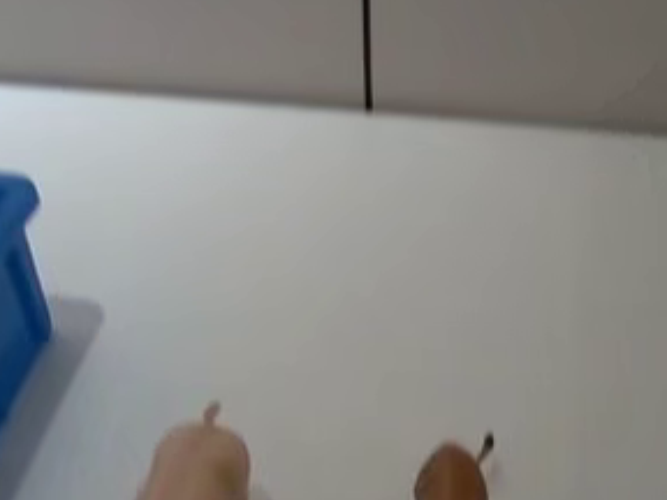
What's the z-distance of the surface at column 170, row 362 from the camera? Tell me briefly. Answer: 39.9 cm or so.
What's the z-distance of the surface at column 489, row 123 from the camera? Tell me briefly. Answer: 55.6 cm or so.
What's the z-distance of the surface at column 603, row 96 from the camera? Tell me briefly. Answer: 53.1 cm or so.
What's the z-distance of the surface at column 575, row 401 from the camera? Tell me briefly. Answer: 37.0 cm or so.
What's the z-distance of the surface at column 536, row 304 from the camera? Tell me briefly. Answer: 42.1 cm or so.
